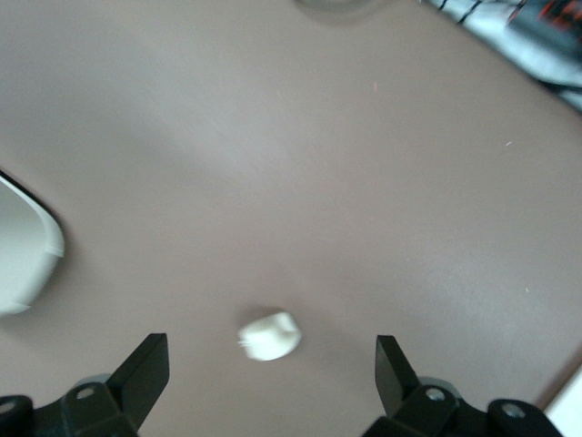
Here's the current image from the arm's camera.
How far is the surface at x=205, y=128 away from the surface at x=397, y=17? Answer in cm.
23.3 centimetres
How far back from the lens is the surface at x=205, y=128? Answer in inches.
15.0 inches
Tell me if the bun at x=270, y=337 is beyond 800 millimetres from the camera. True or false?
False
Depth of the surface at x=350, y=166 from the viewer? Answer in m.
0.376 metres
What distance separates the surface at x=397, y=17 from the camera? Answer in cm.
36.4 centimetres
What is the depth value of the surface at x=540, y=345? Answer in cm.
38.0 centimetres
